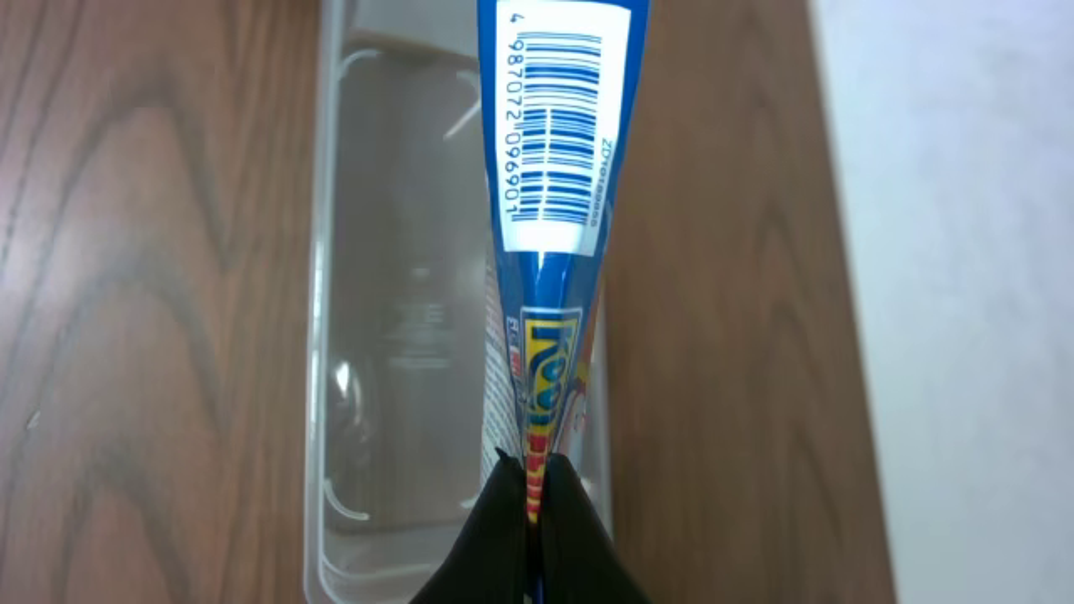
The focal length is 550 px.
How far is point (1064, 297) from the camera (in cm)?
37.7
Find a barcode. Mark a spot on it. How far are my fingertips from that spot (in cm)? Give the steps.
Where the fingertips would meet: at (530, 499), depth ≈ 9.5 cm
Barcode: at (561, 74), depth ≈ 8.7 cm
Forward = object depth - fingertip depth = 8.7 - 9.5 = -0.8 cm
Right of the fingertips ≈ 0.5 cm
Down from the fingertips ≈ -7.1 cm
Total distance = √(forward² + right² + down²) = √((-0.8)² + 0.5² + (-7.1)²) = 7.2 cm
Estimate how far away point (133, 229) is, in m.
0.272
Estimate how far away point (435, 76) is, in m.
0.359
